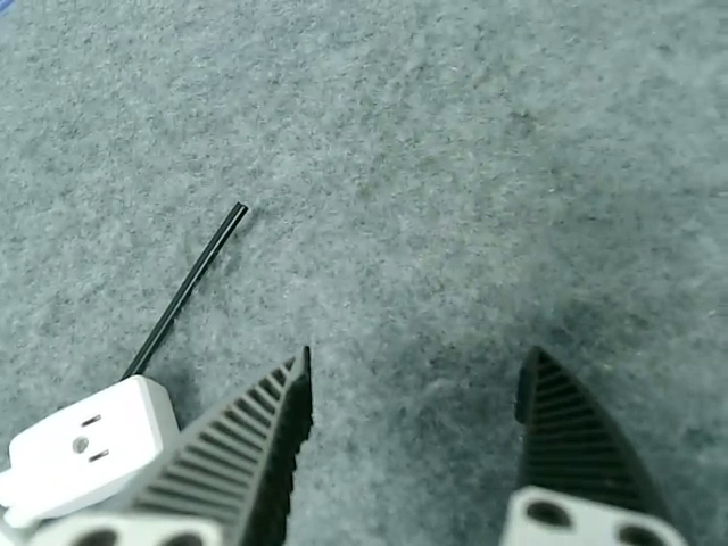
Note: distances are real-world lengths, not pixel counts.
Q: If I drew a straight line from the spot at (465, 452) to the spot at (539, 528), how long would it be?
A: 8.4 cm
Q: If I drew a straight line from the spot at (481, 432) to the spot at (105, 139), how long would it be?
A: 22.0 cm
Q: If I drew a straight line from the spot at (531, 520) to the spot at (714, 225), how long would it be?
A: 13.4 cm
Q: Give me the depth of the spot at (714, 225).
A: 16.3 cm
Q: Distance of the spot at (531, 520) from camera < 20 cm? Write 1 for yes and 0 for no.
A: 1
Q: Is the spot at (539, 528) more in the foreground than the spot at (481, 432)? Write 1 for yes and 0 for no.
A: 1
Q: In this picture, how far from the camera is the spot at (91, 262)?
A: 22.4 cm
